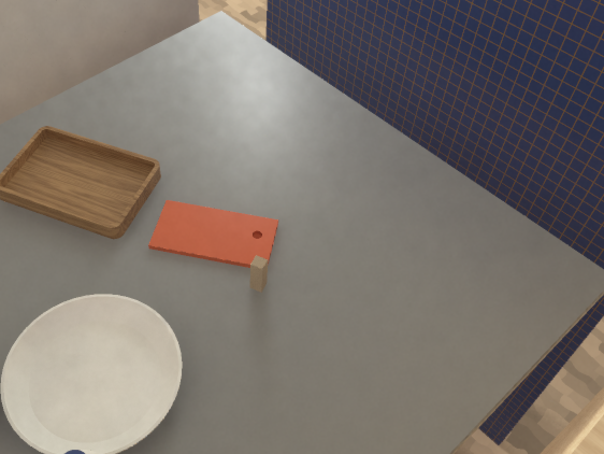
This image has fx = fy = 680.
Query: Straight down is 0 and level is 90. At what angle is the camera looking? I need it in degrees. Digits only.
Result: 38
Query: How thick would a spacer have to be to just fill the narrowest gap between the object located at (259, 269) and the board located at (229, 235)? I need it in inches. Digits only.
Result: 0.6
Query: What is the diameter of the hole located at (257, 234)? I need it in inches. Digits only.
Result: 0.6
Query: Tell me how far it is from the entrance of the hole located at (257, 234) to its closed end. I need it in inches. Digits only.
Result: 0.3
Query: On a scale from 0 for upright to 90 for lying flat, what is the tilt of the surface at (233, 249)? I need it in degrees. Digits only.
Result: 90
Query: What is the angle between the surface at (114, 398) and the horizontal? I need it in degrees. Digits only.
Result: 0
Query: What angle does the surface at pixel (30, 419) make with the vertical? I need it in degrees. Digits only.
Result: 63
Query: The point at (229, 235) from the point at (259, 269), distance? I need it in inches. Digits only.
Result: 4.3
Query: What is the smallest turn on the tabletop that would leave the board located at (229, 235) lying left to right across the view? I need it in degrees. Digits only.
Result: 10
